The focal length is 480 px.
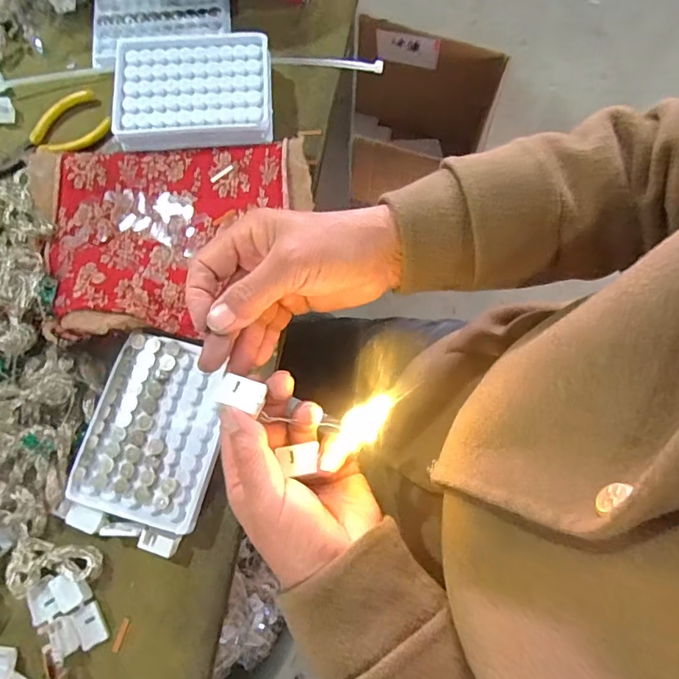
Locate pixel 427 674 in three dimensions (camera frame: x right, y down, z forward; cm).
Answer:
(4.2, 16.0, 22.8)

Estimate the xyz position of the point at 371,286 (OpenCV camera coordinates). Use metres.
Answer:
(0.020, -0.033, 0.296)

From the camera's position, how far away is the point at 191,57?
409 millimetres

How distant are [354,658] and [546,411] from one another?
0.150 metres

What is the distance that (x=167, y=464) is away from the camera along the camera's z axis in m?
0.345

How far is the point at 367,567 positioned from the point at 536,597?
0.271ft

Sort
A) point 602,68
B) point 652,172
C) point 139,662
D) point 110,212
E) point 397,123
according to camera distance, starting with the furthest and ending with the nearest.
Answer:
point 602,68 > point 397,123 > point 110,212 > point 139,662 > point 652,172

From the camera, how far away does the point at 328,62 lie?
0.440 m

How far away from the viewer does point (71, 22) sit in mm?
458

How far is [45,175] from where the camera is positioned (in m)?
0.400

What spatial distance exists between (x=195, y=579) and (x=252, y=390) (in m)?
0.177

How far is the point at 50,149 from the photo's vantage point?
0.415m

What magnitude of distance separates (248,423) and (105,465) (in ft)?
0.499

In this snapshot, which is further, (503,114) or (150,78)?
(503,114)

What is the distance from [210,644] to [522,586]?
239 millimetres

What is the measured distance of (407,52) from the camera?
0.969 m

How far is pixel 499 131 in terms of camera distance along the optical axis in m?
1.313

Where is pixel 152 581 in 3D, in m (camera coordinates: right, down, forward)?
(-0.135, 0.175, 0.346)

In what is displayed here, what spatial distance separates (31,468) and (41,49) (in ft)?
1.239

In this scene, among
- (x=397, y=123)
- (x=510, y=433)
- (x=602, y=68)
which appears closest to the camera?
(x=510, y=433)

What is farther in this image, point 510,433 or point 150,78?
point 150,78

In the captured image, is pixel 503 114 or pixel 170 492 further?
pixel 503 114

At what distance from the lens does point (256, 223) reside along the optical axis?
11.02 inches
